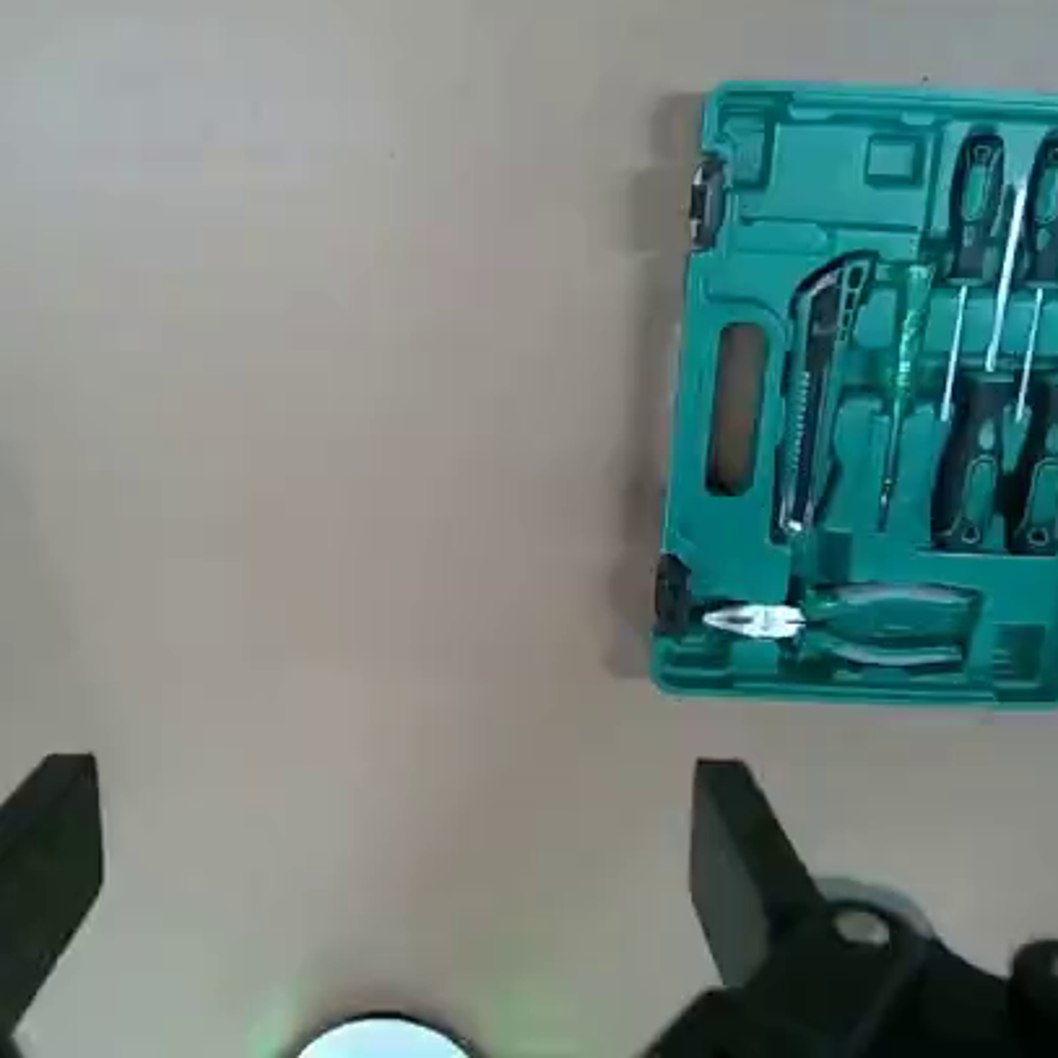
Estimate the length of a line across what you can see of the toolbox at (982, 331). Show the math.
Physical span ≈ 35.3 cm
Opposite edges: (966, 700), (993, 95)
Span in pixels = √((993 − 966)² + (700 − 95)²) = 606 px
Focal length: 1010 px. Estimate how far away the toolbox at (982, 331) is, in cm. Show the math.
Depth = focal length × physical span ÷ span in pixels = 1010 × 35.3 ÷ 606 = 58.8 cm
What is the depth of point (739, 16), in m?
0.553
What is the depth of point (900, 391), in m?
0.573
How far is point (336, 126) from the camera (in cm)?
57.1
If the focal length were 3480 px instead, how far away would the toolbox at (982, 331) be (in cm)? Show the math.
Depth = focal length × physical span ÷ span in pixels = 3480 × 35.3 ÷ 606 = 202.7 cm
